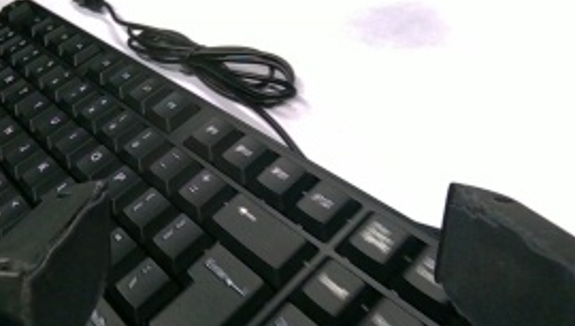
Q: What is the distance between the camera and the surface at <569, 165>?
A: 18.4 centimeters
Q: Report the depth value at the surface at <118, 163>.
A: 18.1 centimeters
Q: Need depth of the surface at <556, 165> from the camera.
A: 18.4 centimeters
Q: Seen from the camera, which is farther off, the surface at <458, 173> or the surface at <439, 82>?
A: the surface at <439, 82>
Q: Give me the range from the camera to the surface at <456, 111>.
A: 21.1 centimeters
Q: What's the depth to the surface at <139, 263>?
A: 15.0 centimeters
